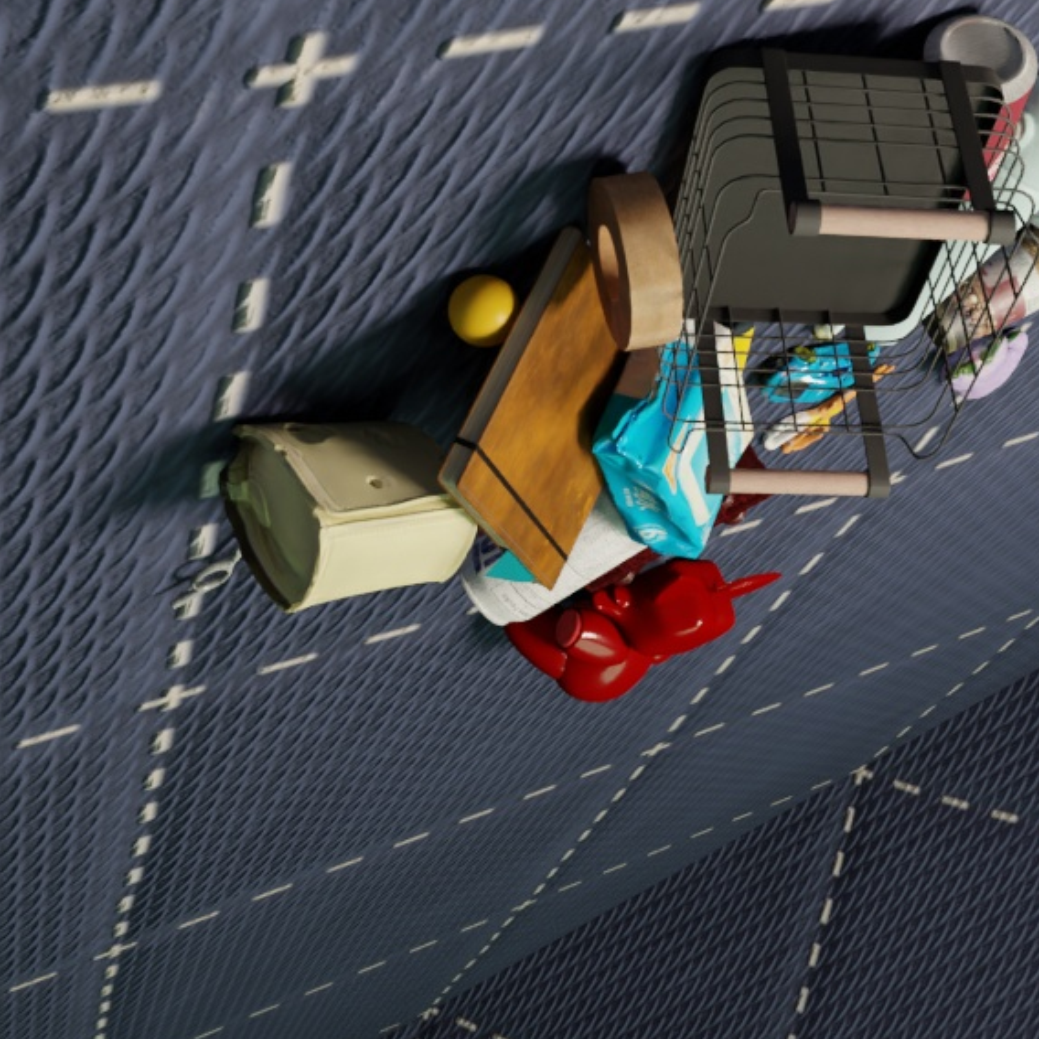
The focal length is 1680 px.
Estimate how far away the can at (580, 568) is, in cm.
124.4
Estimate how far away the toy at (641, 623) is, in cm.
141.8
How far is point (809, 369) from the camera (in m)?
1.24
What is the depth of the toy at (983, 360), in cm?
139.3
